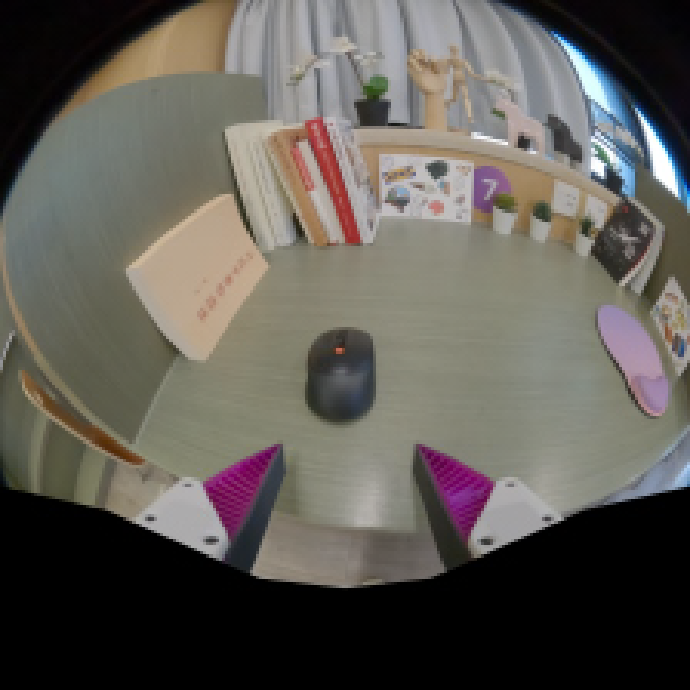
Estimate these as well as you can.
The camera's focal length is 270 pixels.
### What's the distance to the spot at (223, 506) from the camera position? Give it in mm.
It's 85 millimetres away.

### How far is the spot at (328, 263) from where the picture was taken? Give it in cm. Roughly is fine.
Its depth is about 43 centimetres.

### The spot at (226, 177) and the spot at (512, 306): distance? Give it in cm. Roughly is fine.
The distance is about 50 centimetres.

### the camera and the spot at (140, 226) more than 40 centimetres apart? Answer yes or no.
no

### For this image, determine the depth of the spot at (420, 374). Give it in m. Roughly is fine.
0.27 metres, roughly.

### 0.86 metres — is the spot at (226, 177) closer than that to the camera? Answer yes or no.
yes

